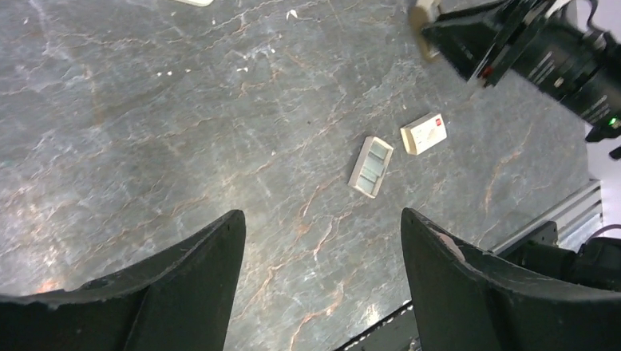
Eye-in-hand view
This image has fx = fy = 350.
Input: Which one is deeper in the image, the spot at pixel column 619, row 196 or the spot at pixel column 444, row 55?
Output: the spot at pixel column 619, row 196
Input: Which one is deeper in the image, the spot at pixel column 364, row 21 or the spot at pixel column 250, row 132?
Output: the spot at pixel column 364, row 21
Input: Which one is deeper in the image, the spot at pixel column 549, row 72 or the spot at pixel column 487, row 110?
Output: the spot at pixel column 487, row 110
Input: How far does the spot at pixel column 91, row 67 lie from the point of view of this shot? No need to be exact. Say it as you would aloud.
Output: two hundred thirty-eight millimetres
